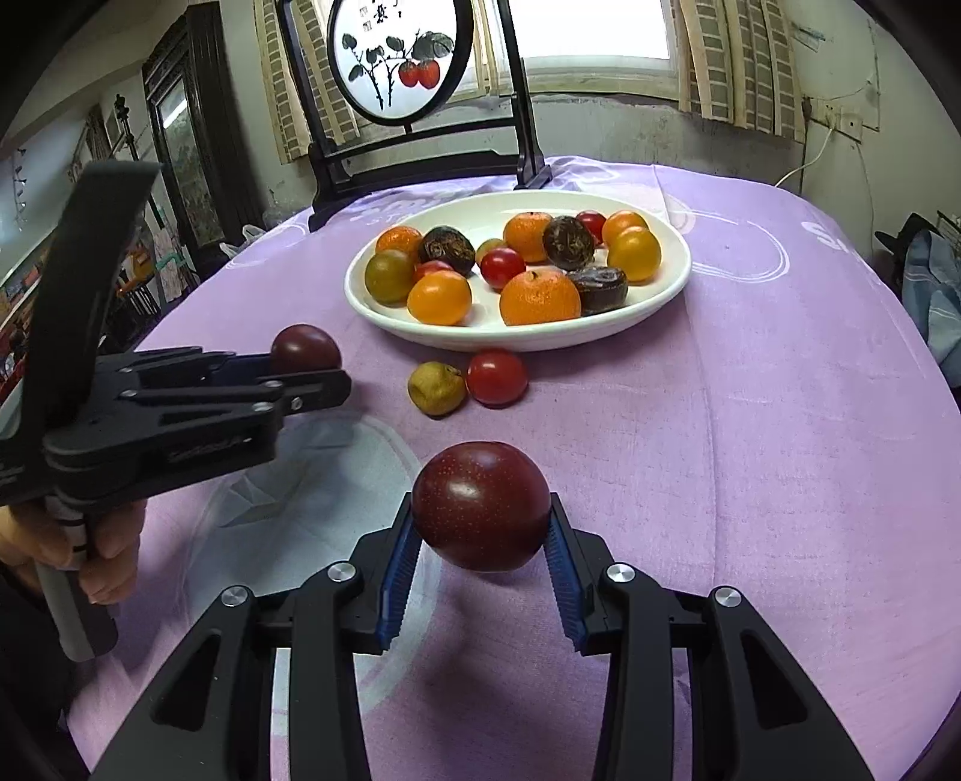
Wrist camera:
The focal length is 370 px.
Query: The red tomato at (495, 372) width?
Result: 3 cm
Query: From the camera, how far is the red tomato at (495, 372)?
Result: 18 cm
